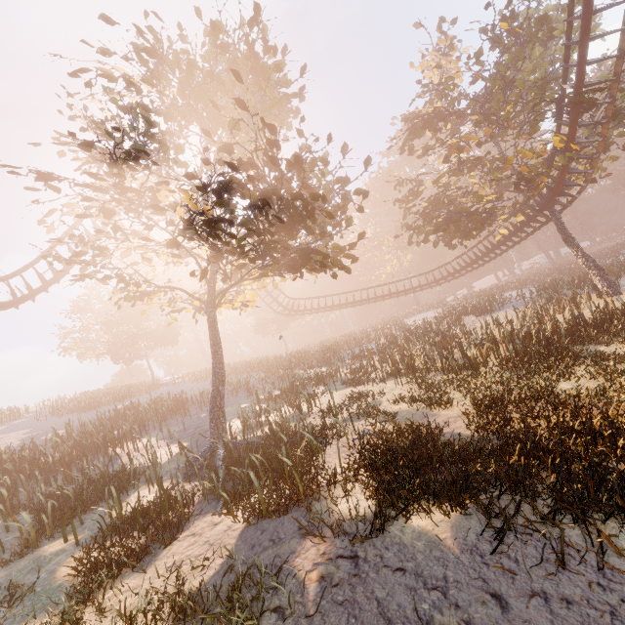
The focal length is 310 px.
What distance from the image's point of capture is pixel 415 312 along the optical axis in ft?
180

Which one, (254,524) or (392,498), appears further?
(254,524)

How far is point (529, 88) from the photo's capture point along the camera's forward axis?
59.0 feet

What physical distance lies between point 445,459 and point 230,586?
4.50 meters

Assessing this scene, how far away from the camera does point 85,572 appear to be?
20.3 feet

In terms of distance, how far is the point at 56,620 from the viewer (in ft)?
17.7

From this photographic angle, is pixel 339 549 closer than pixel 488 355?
Yes

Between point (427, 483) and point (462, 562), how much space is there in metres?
1.56

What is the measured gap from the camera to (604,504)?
4.34 metres

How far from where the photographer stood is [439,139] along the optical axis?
19.8 m

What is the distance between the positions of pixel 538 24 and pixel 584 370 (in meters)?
19.3

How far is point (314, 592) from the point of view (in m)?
4.45

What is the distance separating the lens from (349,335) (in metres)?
42.2

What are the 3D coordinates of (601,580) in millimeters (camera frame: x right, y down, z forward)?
(3163, 2939, 3426)

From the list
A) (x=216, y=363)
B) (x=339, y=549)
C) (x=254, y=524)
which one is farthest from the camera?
(x=216, y=363)

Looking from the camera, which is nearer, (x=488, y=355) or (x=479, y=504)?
(x=479, y=504)

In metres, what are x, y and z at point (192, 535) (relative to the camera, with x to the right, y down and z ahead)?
(-2.61, 4.86, 6.81)

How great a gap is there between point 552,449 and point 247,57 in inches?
559

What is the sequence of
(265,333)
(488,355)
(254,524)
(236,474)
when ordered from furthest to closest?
(265,333) → (488,355) → (236,474) → (254,524)

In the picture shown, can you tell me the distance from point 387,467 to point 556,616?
3.72 metres

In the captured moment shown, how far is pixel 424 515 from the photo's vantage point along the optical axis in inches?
211

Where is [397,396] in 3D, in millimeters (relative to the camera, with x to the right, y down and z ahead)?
(3493, 3453, 12773)

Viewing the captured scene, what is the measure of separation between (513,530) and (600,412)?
428 centimetres
